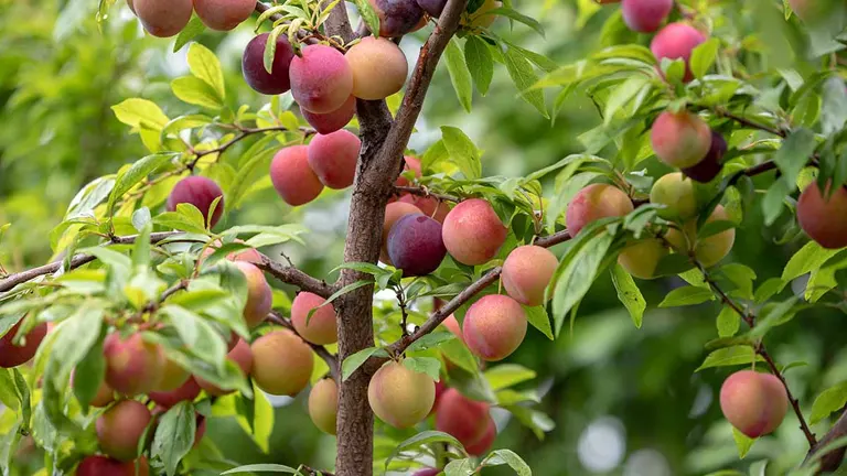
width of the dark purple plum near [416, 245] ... 4 centimeters
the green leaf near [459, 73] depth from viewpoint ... 104 centimeters
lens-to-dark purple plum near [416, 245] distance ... 95 centimeters
